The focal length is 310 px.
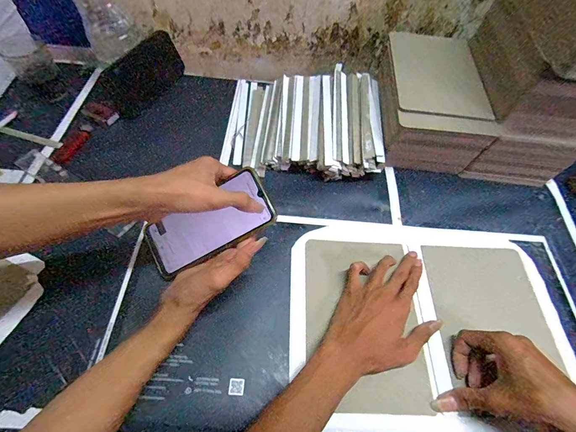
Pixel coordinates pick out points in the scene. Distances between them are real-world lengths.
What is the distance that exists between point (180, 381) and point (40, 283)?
22.0 centimetres

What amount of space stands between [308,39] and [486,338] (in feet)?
2.025

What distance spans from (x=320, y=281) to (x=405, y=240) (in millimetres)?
146

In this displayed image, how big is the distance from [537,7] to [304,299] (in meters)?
0.512

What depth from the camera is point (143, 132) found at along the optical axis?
0.536 m

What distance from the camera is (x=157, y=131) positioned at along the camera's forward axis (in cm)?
54.5

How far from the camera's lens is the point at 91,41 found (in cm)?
54.2

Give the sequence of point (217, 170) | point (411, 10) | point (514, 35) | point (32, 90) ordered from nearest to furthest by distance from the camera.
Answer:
1. point (217, 170)
2. point (514, 35)
3. point (32, 90)
4. point (411, 10)

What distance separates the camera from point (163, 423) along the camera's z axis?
1.055 ft

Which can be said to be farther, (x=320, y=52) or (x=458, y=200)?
(x=320, y=52)

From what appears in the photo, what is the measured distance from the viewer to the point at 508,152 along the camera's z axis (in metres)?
0.489

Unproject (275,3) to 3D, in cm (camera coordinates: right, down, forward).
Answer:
(-2.3, -40.7, 58.9)

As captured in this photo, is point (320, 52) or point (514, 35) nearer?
point (514, 35)

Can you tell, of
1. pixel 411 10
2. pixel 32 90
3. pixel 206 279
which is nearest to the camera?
pixel 206 279

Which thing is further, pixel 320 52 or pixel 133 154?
pixel 320 52

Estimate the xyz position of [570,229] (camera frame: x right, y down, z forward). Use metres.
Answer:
(0.460, 0.022, 0.500)

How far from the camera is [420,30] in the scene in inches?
25.18

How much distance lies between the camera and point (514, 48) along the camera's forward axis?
0.468m

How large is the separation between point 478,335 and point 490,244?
6.88 inches

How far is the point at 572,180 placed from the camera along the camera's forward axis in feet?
1.721

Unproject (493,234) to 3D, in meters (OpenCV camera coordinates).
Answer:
(0.319, 0.028, 0.477)

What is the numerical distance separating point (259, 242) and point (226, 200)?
58 millimetres

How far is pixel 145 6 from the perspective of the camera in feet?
1.934
